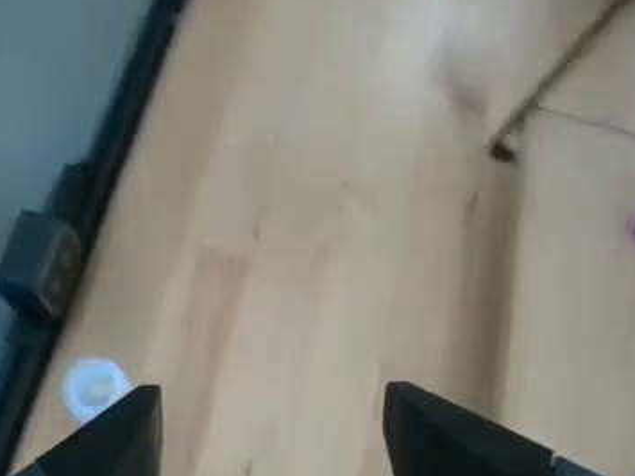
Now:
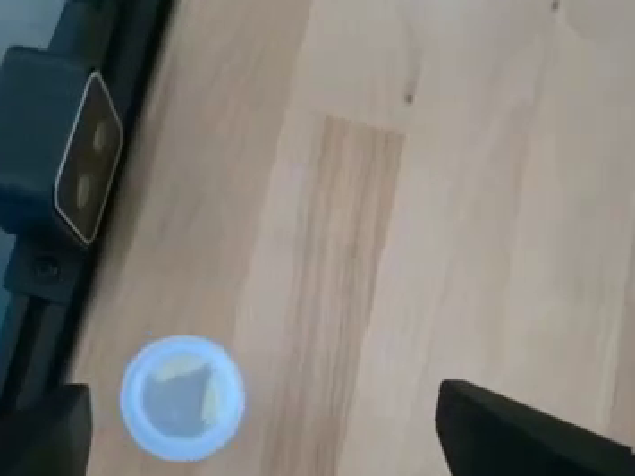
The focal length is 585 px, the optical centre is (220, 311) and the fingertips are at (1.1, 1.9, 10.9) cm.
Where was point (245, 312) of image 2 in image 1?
[149, 358]
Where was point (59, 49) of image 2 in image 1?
[48, 213]
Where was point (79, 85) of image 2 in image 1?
[58, 230]
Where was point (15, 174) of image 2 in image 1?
[20, 276]
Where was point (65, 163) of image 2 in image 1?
[47, 272]
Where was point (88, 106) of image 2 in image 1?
[62, 242]
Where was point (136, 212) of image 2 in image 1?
[86, 301]
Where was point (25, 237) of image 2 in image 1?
[21, 312]
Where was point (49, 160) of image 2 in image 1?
[36, 269]
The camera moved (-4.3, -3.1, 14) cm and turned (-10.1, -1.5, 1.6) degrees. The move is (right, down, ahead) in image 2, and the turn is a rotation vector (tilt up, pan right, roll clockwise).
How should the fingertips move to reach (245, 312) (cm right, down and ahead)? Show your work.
Same point in image 1: (149, 358)
Lens distortion: small
Corrected for the turn = (149, 358) rotated by (10.1, 1.5, -1.6) degrees = (164, 256)
Shift in x = 164 - 245 = -81 px
Pixels from centre = 164 - 220 = -56 px
Depth = (focal length · move right - pixels from centre · move ahead) / shift = (585 · (-4.3) - (-56) · 14) / (-81) = (-2515.5 - (-784)) / (-81) = -1731.5 / (-81) = 21.4 cm
Right of the camera = (x - centre x) · depth / focal length = (245 - 220) · 21.4 / 585 = 0.9 cm
Down from the camera = (y - centre y) · depth / focal length = (312 - 311) · 21.4 / 585 = 0.0 cm
From the fingertips = (right, down, depth) - fingertips = (0.9, 0.0, 21.4) - (1.1, 1.9, 10.9) = (-0.2, -1.9, 10.5) cm
Would the fingertips close on that exact spot? no
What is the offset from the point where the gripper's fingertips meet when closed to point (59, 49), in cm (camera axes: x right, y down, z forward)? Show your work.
Same point in image 1: (48, 213)
Lens distortion: small
Corrected for the turn = (48, 213) rotated by (10.1, 1.5, -1.6) degrees = (53, 109)
Shift in y = 109 - 49 = 60 px
Pixels from centre = 109 - 311 = -202 px
Depth = (focal length · move down - pixels from centre · move ahead) / shift = (585 · (-3.1) - (-202) · 14) / 60 = (-1813.5 - (-2828)) / 60 = 1014.5 / 60 = 16.9 cm
Right of the camera = (x - centre x) · depth / focal length = (59 - 220) · 16.9 / 585 = -4.7 cm
Down from the camera = (y - centre y) · depth / focal length = (49 - 311) · 16.9 / 585 = -7.6 cm
From the fingertips = (right, down, depth) - fingertips = (-4.7, -7.6, 16.9) - (1.1, 1.9, 10.9) = (-5.8, -9.5, 6.0) cm
Would the fingertips close on that exact spot? no
